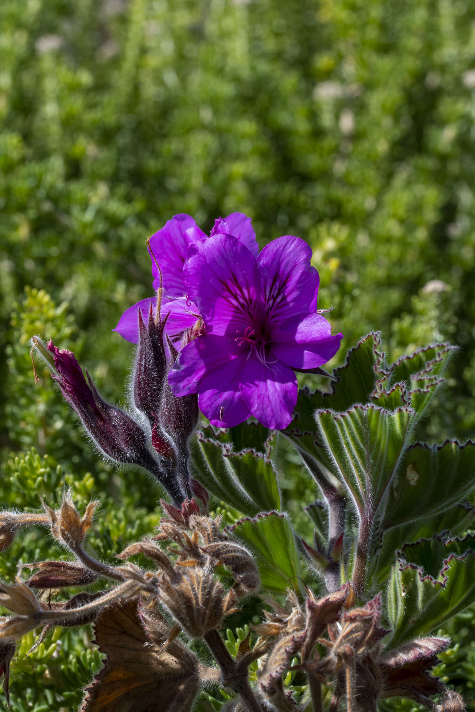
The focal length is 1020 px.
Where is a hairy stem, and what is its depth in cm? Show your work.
Position in the image: (362, 553)
Opposite edges: (357, 595), (367, 512)
Span in pixels = sqrt((367 - 357)**2 + (595 - 512)**2) = 84 px
Actual span ~ 1.8 cm
Depth = focal length * actual span / span in pixels = 1020 * 1.8 / 84 = 21.9 cm
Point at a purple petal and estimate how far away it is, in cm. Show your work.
Position in the image: (223, 284)
Opposite edges: (209, 238), (239, 335)
Span in pixels = sqrt((239 - 209)**2 + (335 - 238)**2) = 102 px
Actual span ~ 2.2 cm
Depth = focal length * actual span / span in pixels = 1020 * 2.2 / 102 = 22.0 cm
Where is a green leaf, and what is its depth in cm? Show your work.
Position in the image: (338, 397)
Opposite edges: (295, 444), (379, 339)
Span in pixels = sqrt((379 - 295)**2 + (444 - 339)**2) = 134 px
Actual span ~ 3.2 cm
Depth = focal length * actual span / span in pixels = 1020 * 3.2 / 134 = 24.4 cm
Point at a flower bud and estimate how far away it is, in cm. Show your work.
Position in the image: (103, 417)
Opposite edges: (33, 339), (180, 502)
Span in pixels = sqrt((180 - 33)**2 + (502 - 339)**2) = 219 px
Actual span ~ 4.7 cm
Depth = focal length * actual span / span in pixels = 1020 * 4.7 / 219 = 21.9 cm
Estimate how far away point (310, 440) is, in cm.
23.1
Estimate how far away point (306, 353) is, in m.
0.221
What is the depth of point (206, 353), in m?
0.220
